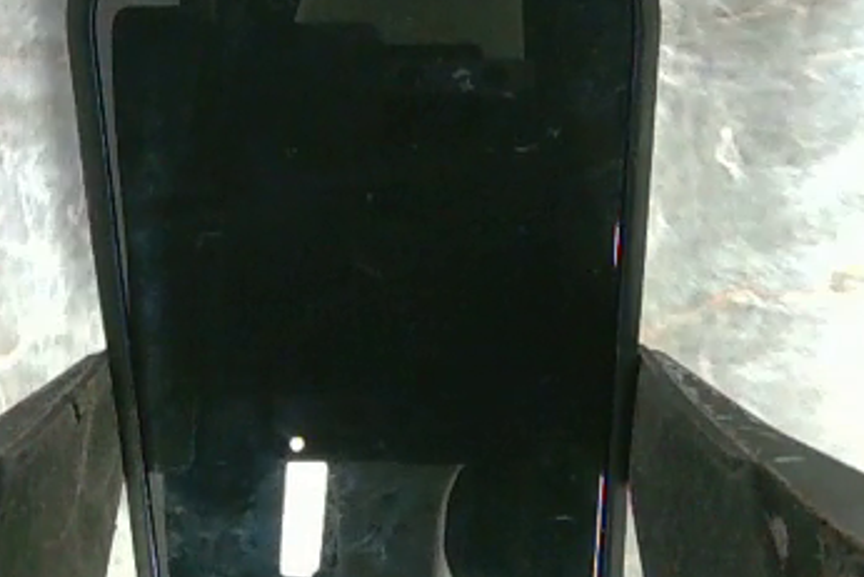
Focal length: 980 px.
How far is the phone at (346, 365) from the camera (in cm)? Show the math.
Real size ≈ 7.5 cm
Edges: (111, 365), (635, 365)
Size in pixels = 635 - 111 = 524 px
Distance from the camera = focal length × real size / size in pixels = 980 × 7.5 / 524 = 14.0 cm
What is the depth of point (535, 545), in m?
0.149
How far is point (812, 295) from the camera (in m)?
0.193
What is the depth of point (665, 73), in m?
0.171
